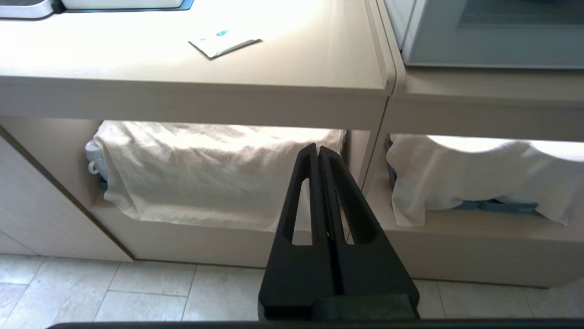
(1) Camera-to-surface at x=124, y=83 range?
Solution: about 53.2 centimetres
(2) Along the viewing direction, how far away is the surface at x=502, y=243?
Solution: about 90.5 centimetres
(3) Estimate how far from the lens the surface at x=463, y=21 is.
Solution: about 46.9 centimetres
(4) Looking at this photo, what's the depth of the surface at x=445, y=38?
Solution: about 48.9 centimetres
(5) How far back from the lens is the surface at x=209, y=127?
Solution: about 88.9 centimetres
